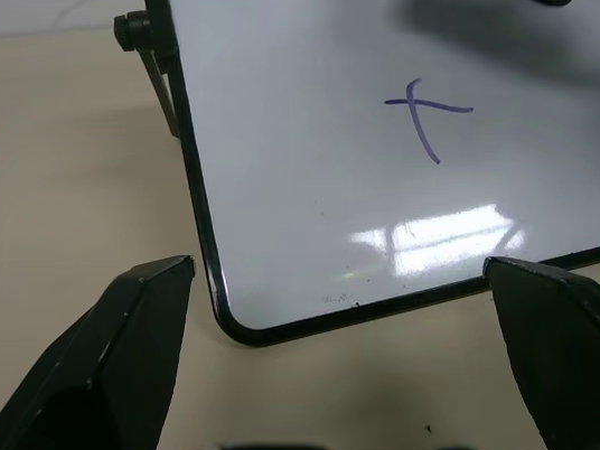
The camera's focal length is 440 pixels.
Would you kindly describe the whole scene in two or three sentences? A glossy white board with a dark border and rounded corner sits over a plain beige surface. A simple hand-drawn mark is on the board, and bright light reflects off its lower part. Dark gripper fingers reach in from the left and right edges of the view.
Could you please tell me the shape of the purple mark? It is shaped like a slightly tilted cross with curved strokes.
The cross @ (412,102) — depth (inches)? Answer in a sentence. The distance from the camera to the cross @ (412,102) is 6.9 inches.
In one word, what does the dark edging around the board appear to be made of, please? Plastic
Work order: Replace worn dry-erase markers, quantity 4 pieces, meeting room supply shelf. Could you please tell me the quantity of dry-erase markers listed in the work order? The work order lists a quantity of 4 pieces.
